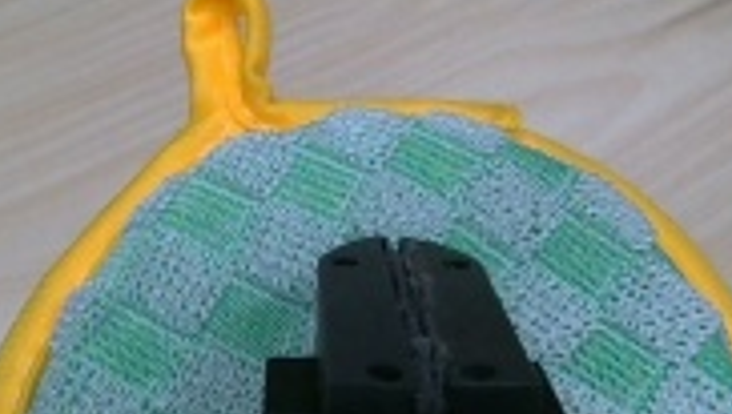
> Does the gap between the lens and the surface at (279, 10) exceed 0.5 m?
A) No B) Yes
A) No
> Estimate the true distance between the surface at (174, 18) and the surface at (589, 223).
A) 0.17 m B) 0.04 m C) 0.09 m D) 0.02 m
A) 0.17 m
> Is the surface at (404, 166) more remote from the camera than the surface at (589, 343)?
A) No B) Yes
B) Yes
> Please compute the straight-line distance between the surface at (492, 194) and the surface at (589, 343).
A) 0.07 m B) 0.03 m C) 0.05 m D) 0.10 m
B) 0.03 m
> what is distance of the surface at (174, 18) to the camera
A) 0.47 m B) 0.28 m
B) 0.28 m
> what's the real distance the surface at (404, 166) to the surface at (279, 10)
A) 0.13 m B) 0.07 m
A) 0.13 m
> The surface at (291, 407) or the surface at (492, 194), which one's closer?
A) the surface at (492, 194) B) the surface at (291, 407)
B) the surface at (291, 407)
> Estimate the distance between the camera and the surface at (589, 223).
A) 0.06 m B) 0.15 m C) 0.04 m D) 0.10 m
B) 0.15 m
